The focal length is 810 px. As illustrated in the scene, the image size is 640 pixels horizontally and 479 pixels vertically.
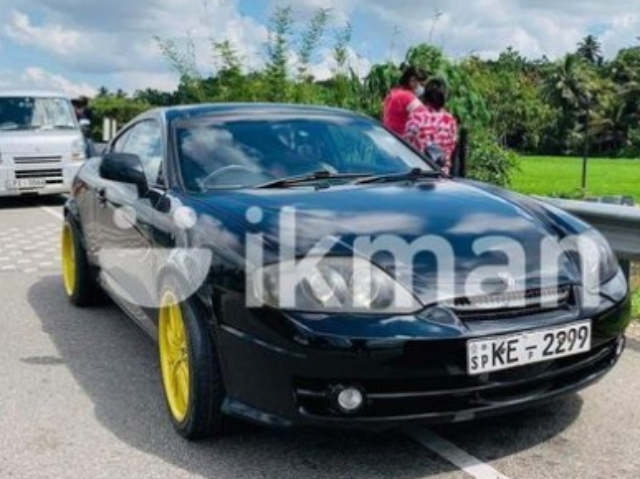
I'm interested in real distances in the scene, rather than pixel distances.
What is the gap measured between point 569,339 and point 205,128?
229 cm

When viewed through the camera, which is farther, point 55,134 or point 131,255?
point 55,134

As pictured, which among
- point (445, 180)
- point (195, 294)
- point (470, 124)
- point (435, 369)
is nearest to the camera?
point (435, 369)

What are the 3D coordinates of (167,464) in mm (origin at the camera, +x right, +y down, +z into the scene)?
(-620, 921, 3303)

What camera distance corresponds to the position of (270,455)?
3.36m

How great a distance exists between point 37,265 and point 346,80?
6.21 meters

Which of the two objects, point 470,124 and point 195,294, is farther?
point 470,124

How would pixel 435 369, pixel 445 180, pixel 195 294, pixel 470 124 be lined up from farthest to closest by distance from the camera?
pixel 470 124, pixel 445 180, pixel 195 294, pixel 435 369

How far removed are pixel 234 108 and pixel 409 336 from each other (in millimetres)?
2312

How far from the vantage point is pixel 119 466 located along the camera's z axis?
3312 mm

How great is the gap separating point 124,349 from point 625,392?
115 inches

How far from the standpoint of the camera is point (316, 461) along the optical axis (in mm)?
3286

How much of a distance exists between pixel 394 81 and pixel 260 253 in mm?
9260

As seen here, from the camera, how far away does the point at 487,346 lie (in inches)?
113

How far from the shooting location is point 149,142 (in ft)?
15.6

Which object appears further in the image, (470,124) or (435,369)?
(470,124)

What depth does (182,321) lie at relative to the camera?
352 centimetres

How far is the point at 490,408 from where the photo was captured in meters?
2.98

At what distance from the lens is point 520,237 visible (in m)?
3.37

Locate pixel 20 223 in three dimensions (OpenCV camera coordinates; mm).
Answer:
(-4034, -209, 11066)

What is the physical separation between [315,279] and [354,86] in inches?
387

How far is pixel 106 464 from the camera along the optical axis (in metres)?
3.33

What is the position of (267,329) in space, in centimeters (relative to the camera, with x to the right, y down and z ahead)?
(-19, 33, 298)
